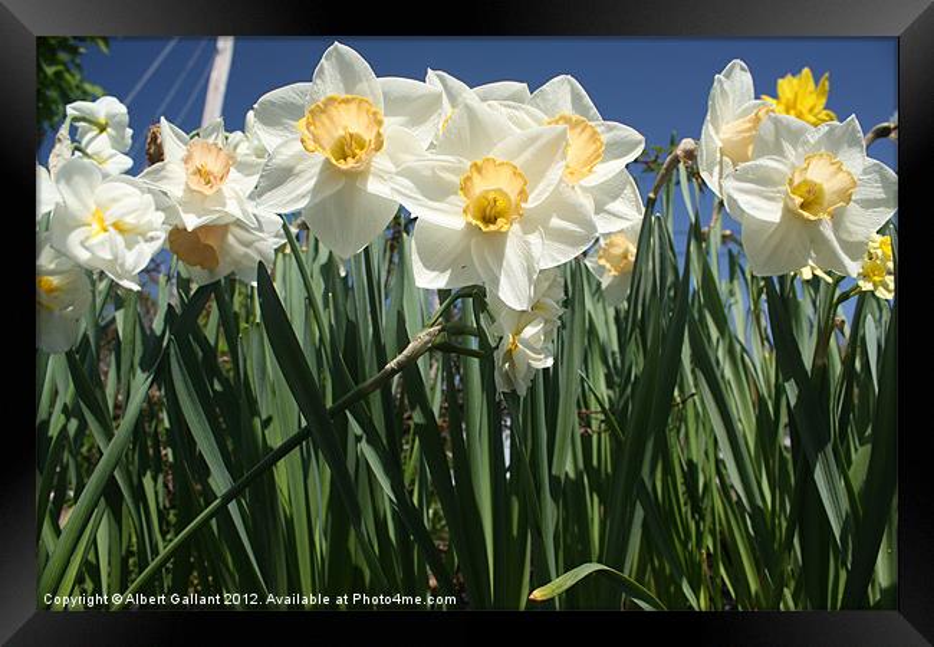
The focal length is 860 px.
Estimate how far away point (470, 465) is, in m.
0.501
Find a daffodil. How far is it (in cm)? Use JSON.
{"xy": [341, 147], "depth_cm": 40.3}
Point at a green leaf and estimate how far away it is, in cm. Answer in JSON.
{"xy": [589, 570], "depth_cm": 42.1}
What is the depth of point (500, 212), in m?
0.395
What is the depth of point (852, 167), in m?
0.434
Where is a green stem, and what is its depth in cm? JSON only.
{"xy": [283, 452], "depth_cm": 40.7}
